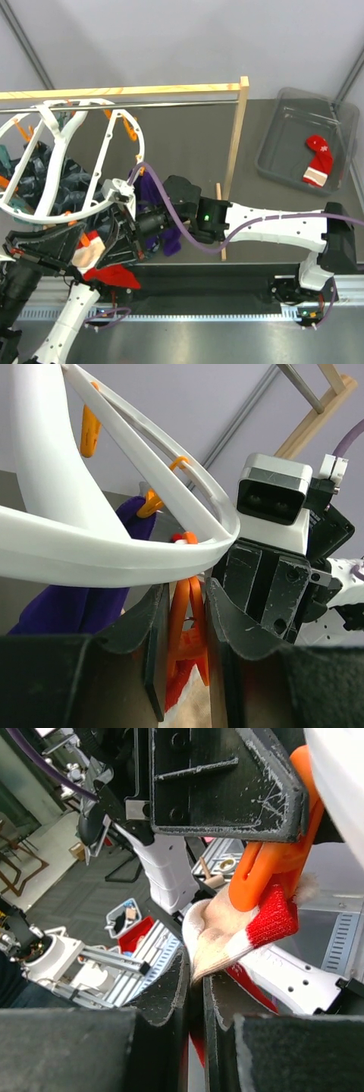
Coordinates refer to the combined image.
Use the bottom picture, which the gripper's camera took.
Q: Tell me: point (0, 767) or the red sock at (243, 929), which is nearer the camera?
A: red sock at (243, 929)
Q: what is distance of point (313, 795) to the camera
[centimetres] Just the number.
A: 7.8
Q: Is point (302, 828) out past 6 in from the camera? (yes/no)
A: No.
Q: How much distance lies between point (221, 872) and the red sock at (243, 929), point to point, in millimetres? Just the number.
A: 766
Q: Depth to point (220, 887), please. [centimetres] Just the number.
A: 81.0
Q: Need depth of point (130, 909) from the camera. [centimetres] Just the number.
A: 234.2
